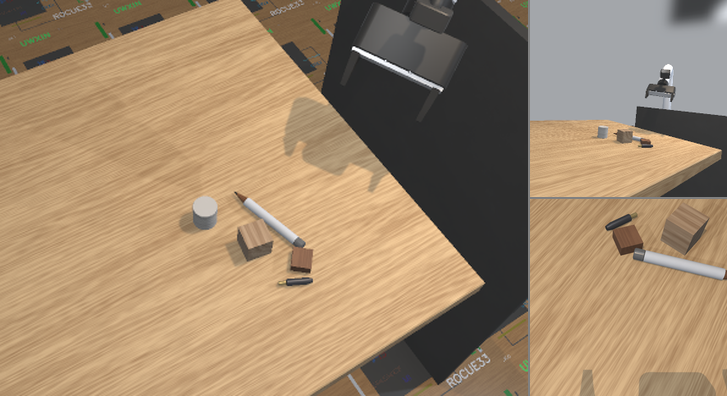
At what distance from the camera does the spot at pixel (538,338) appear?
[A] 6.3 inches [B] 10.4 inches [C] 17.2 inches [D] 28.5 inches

[B]

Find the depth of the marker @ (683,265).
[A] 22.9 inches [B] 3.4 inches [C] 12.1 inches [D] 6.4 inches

[C]

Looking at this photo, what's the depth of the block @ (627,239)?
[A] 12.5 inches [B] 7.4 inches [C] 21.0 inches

[A]

